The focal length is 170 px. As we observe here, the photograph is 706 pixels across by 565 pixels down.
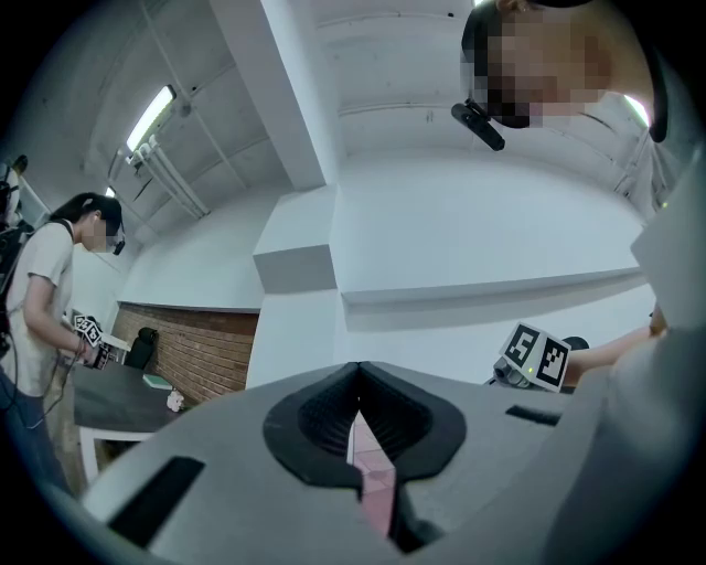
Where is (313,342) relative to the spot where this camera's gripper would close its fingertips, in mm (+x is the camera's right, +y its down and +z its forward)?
(-171, 203, 538)

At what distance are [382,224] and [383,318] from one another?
1.752 ft

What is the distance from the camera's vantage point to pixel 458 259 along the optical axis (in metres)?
0.729

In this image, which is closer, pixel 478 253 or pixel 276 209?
pixel 478 253

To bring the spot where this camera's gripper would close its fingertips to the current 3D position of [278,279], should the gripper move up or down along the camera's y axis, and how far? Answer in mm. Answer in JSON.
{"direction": "up", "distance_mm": 56}

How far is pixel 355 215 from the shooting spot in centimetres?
102.7

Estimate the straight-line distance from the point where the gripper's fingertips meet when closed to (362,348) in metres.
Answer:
0.719

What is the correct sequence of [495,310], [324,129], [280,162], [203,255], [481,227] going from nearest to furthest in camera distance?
[495,310], [481,227], [324,129], [203,255], [280,162]

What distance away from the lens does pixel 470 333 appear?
27.05 inches

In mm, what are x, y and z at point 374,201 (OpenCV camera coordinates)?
(141, -538, 1068)

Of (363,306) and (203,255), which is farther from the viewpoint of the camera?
(203,255)

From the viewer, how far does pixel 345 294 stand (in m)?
0.777

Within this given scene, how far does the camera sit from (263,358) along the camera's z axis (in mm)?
656

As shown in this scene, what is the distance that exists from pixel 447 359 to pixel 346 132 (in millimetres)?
2070

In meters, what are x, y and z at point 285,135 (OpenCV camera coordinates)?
(-0.362, -0.769, 0.678)

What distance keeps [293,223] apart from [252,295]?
50.8 centimetres

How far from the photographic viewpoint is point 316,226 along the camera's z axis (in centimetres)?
75.7

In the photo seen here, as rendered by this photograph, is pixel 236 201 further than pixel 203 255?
Yes

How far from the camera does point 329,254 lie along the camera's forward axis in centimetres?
69.4

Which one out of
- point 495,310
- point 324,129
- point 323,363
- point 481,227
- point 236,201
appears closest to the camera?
point 323,363

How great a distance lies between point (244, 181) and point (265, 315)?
2.051 m

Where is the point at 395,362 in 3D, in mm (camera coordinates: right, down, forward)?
(192, 379, 708)

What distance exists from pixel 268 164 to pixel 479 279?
230.4cm

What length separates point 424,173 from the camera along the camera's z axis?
1.157 m

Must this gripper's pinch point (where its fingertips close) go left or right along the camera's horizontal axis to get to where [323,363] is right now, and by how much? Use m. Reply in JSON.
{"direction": "left", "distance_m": 0.123}

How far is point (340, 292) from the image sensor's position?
29.93 inches

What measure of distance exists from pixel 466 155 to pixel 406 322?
178.9 centimetres
